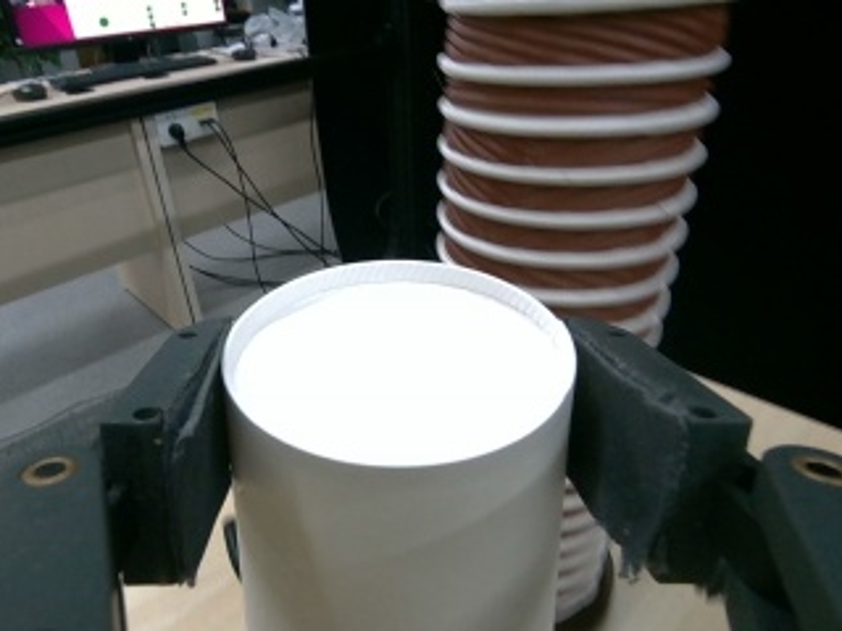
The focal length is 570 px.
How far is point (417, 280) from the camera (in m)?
0.114
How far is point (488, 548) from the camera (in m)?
0.077
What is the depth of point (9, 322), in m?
2.015
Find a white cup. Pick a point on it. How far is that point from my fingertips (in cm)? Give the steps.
Where the fingertips would meet: pixel (398, 353), depth ≈ 11.4 cm
White cup: pixel (398, 435), depth ≈ 7.4 cm
Ahead = object depth - fingertip depth = 7.4 - 11.4 = -4.0 cm
Right of the fingertips ≈ -0.3 cm
Down from the fingertips ≈ 0.8 cm
Total distance = sqrt(ahead^2 + right^2 + down^2) = sqrt((-4.0)^2 + (-0.3)^2 + 0.8^2) = 4.1 cm
